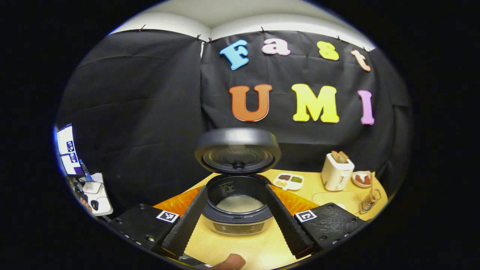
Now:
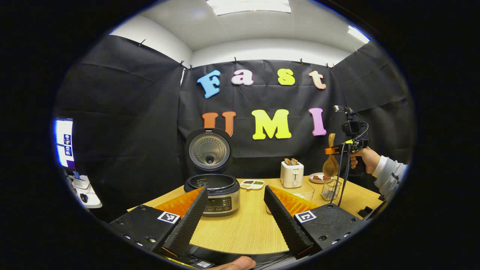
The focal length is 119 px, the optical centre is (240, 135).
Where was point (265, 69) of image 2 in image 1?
[302, 40]
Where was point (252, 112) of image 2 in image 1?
[293, 87]
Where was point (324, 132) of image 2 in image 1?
[372, 121]
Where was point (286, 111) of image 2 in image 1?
[334, 89]
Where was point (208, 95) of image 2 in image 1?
[235, 66]
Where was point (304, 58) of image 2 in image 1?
[341, 36]
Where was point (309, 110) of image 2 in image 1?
[358, 92]
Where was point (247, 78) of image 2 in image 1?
[282, 47]
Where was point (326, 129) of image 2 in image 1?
[374, 118]
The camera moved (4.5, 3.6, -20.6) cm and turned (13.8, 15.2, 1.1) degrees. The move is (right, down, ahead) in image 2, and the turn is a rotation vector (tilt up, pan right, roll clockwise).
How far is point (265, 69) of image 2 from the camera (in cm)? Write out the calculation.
Same point in image 1: (302, 40)
Lens distortion: too large to triangulate
Estimated depth ≈ 110.3 cm
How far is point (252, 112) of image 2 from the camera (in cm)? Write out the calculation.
Same point in image 1: (293, 87)
Lens distortion: too large to triangulate
Estimated depth ≈ 107.0 cm
